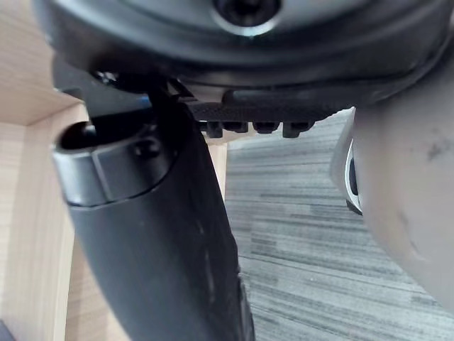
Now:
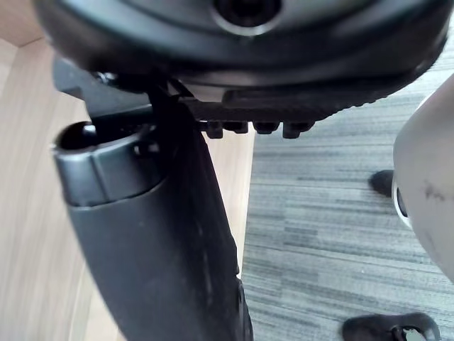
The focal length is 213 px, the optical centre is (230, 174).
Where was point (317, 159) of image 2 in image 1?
[275, 177]
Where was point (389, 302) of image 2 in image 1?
[333, 308]
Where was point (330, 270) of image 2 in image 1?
[286, 276]
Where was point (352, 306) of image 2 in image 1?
[304, 309]
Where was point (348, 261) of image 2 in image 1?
[300, 269]
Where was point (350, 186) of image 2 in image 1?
[301, 202]
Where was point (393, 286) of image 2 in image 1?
[336, 293]
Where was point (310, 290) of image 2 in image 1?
[271, 293]
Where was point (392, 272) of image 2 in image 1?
[336, 281]
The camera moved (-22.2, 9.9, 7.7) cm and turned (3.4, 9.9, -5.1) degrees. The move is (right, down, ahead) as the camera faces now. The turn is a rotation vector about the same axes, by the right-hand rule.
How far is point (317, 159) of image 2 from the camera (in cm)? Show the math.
Match in image 1: (275, 177)
Lens distortion: small
Without the rotation = (275, 177) rotated by (-3.4, -9.9, 5.1) degrees = (237, 192)
Disparity in x = 237 - 317 = -80 px
Pixels from centre = 237 - 230 = 7 px
Depth = (focal length * move right - pixels from centre * move ahead) / disparity = (213 * (-22.2) - 7 * 7.7) / (-80) = (-4728.6 - 53.9) / (-80) = -4782.5 / (-80) = 59.8 cm
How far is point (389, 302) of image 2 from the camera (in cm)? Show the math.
Match in image 1: (333, 308)
Lens distortion: small
Without the rotation = (333, 308) rotated by (-3.4, -9.9, 5.1) degrees = (282, 324)
Disparity in x = 282 - 389 = -107 px
Pixels from centre = 282 - 230 = 52 px
Depth = (focal length * move right - pixels from centre * move ahead) / disparity = (213 * (-22.2) - 52 * 7.7) / (-107) = (-4728.6 - 400.4) / (-107) = -5129 / (-107) = 47.9 cm
